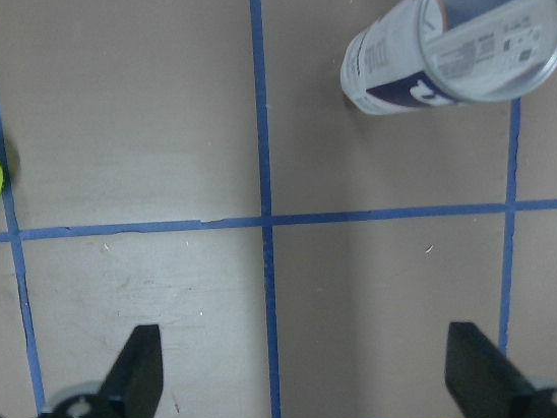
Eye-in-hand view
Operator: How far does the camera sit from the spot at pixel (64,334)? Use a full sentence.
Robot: The camera's distance to the spot at pixel (64,334) comes out to 462 mm.
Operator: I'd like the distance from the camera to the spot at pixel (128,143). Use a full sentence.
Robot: Looking through the camera, the spot at pixel (128,143) is about 433 mm away.
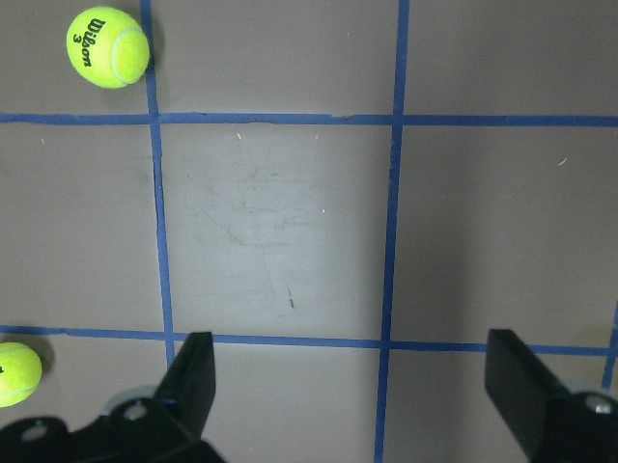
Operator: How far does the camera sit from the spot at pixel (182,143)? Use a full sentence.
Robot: The camera's distance to the spot at pixel (182,143) comes out to 448 mm.
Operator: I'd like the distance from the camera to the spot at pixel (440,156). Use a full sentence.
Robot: Looking through the camera, the spot at pixel (440,156) is about 438 mm away.
